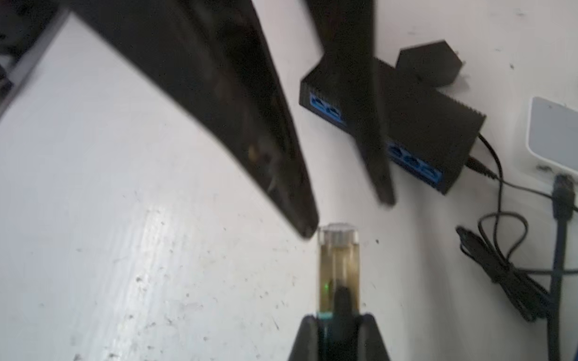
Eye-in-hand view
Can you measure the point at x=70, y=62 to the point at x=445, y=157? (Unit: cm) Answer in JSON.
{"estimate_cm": 32.2}
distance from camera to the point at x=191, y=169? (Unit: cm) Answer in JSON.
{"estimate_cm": 24.8}
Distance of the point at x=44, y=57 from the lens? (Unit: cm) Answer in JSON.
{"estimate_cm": 30.2}
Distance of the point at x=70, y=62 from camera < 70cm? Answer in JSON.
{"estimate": true}
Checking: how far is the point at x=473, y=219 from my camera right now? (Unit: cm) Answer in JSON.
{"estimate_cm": 22.2}
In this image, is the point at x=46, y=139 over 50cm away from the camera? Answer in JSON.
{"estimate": false}
